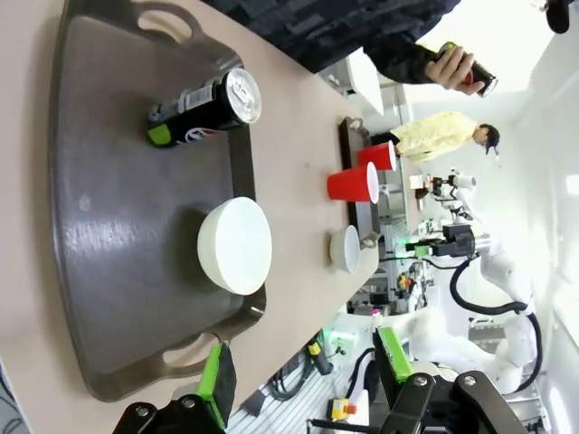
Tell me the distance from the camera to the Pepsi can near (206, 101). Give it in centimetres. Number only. 27.5
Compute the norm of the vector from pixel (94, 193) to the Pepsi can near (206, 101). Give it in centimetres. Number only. 13.5
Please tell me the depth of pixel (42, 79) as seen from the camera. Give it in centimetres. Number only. 21.1
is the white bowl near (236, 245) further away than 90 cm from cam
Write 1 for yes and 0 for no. 0
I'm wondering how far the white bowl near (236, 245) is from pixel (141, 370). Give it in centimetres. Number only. 17.5
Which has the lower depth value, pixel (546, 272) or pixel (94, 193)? pixel (94, 193)
